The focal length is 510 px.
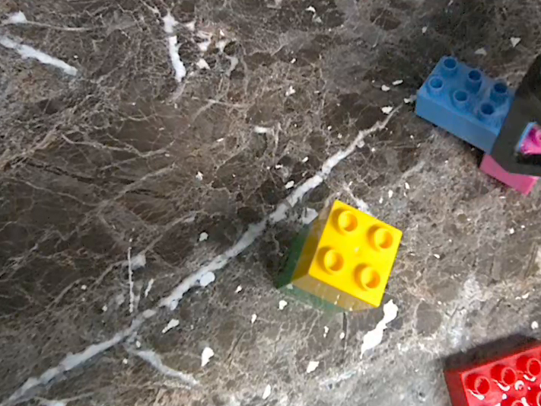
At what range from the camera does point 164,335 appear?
0.259 metres

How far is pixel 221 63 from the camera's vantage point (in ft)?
0.973

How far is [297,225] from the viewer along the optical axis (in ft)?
0.923

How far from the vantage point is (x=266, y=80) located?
298 millimetres

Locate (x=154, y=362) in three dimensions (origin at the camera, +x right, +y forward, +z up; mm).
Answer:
(-56, 256, -73)

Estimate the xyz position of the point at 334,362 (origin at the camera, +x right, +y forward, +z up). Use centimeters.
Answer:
(3.4, 26.8, -7.8)

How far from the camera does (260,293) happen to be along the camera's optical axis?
270mm

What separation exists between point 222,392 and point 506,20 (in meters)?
0.285

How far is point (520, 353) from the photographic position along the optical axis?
263 millimetres

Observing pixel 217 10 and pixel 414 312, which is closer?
pixel 414 312

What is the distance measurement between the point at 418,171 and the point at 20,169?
0.215 meters

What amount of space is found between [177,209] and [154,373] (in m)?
0.078

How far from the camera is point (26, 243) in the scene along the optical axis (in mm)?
261

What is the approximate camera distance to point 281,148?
29.0 centimetres

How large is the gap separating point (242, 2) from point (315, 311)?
0.174 metres

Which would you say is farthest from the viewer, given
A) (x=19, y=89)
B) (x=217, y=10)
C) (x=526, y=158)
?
(x=217, y=10)

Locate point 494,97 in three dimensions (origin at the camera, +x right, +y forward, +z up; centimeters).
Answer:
(12.5, 27.6, 5.5)

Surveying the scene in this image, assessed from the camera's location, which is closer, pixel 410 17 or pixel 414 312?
pixel 414 312

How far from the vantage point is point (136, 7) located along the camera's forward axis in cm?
29.7

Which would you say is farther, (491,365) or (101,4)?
(101,4)

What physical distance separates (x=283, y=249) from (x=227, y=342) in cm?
5.4

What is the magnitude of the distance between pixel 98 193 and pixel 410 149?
0.176 metres

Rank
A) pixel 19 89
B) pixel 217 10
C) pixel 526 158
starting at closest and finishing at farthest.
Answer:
pixel 526 158 < pixel 19 89 < pixel 217 10
